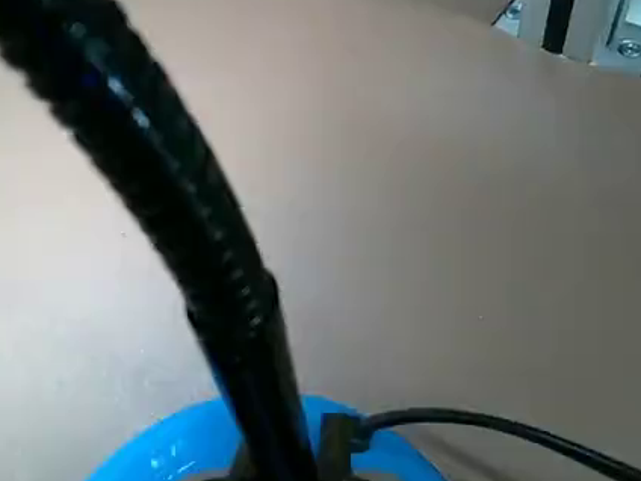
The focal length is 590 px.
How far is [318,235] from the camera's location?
0.242 m

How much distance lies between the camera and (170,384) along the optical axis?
0.702 feet

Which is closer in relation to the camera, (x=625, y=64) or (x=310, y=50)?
(x=625, y=64)

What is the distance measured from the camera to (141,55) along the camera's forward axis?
0.159ft

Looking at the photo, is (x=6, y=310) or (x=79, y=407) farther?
(x=6, y=310)

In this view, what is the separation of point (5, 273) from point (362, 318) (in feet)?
0.512

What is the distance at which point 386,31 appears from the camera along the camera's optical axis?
311 mm

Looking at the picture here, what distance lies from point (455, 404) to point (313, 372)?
0.165ft

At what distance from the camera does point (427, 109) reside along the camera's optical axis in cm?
27.4

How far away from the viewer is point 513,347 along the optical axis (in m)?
0.203

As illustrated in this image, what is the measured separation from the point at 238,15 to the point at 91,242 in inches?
6.42

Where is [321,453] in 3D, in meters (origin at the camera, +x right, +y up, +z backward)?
(0.000, -0.046, -0.128)

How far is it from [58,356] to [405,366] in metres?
0.133

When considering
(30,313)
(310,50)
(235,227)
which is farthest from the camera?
(310,50)

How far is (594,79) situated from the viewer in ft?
0.879

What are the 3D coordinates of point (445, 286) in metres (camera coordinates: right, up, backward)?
(0.047, -0.017, -0.220)

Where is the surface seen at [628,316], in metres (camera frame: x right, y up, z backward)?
(0.108, -0.027, -0.203)

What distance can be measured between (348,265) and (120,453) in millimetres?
105

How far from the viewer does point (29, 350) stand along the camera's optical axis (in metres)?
0.230

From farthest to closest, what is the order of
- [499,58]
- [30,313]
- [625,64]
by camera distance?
[499,58]
[625,64]
[30,313]

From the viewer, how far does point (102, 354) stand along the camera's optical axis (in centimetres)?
22.5

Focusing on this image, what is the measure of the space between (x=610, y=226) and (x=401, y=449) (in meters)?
0.123

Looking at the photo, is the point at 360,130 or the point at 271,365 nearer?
the point at 271,365
